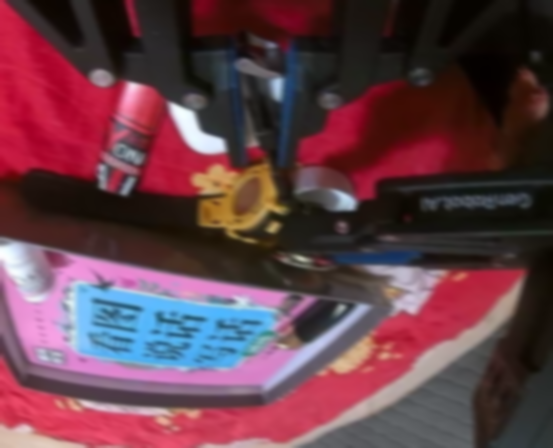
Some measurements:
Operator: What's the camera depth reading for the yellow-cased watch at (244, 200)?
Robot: 15.3 centimeters
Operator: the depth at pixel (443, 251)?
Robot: 9.1 centimeters
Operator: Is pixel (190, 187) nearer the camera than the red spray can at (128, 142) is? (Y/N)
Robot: N
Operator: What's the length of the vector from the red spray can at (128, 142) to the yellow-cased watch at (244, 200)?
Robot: 6.5 centimeters
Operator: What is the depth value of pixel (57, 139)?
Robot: 11.3 centimeters
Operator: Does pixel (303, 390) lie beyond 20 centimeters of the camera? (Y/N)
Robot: Y
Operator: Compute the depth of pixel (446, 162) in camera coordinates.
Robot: 18.5 centimeters
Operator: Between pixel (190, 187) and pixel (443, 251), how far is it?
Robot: 12.7 centimeters
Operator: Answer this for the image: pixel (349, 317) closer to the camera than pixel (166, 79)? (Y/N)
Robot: N
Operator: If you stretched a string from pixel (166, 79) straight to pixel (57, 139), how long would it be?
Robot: 9.0 centimeters
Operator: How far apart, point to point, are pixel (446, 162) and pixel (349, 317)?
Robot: 16.3 centimeters
